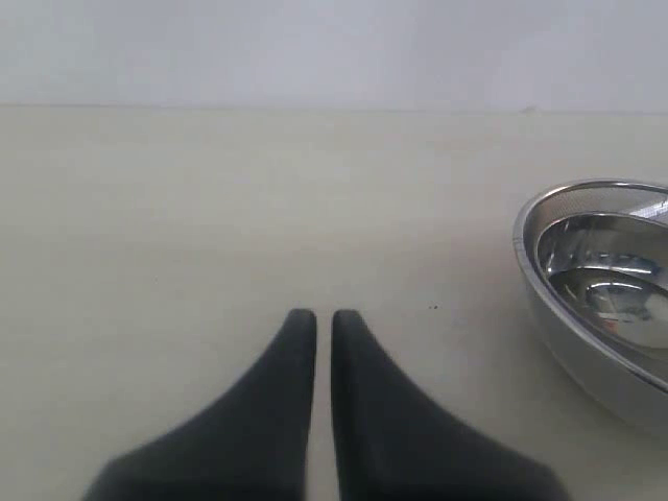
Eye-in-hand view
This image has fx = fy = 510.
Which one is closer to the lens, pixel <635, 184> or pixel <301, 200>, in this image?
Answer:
Pixel <635, 184>.
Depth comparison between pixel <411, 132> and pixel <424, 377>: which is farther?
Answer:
It would be pixel <411, 132>.
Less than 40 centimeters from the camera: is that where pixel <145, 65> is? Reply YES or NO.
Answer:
NO.
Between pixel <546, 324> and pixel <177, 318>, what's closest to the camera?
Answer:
Closer: pixel <546, 324>
